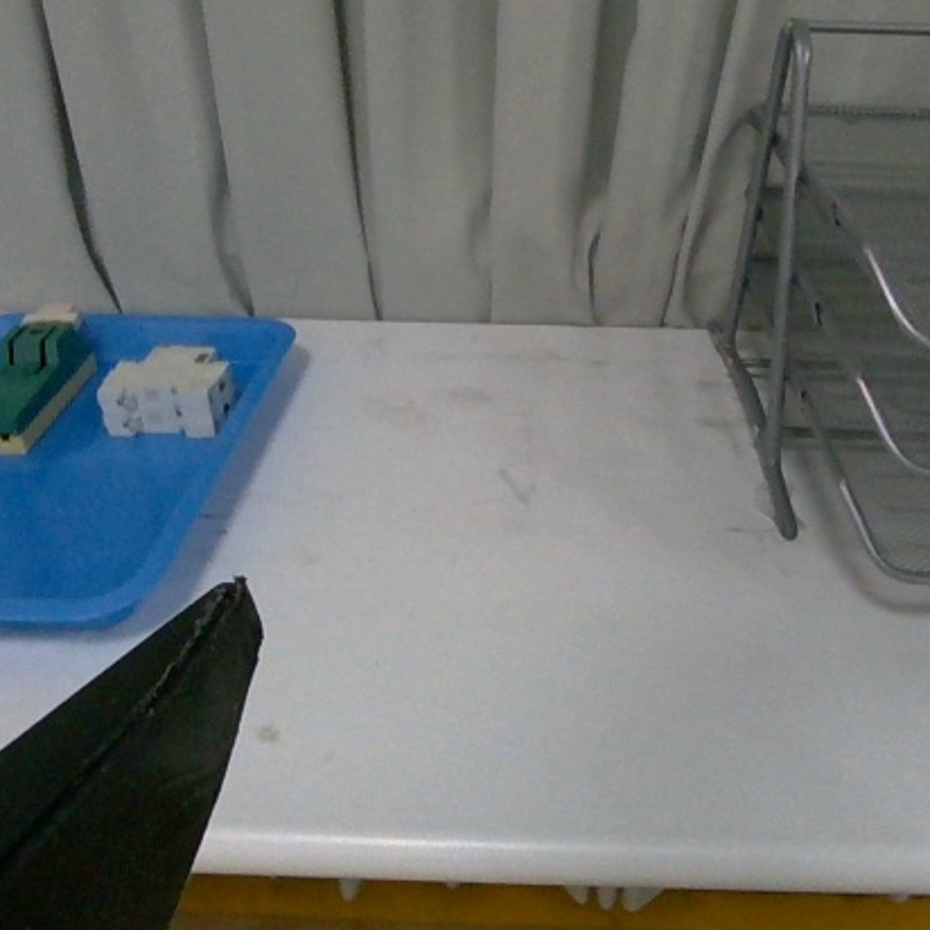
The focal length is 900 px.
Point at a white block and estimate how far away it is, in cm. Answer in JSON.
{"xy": [165, 393], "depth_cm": 59.1}
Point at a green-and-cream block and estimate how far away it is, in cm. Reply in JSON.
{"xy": [23, 382], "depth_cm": 60.4}
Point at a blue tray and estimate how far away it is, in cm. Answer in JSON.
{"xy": [7, 502], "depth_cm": 54.1}
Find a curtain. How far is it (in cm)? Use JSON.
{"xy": [371, 73], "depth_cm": 63.0}
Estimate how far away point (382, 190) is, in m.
0.69
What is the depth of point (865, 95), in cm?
63.0
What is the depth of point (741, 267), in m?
0.69
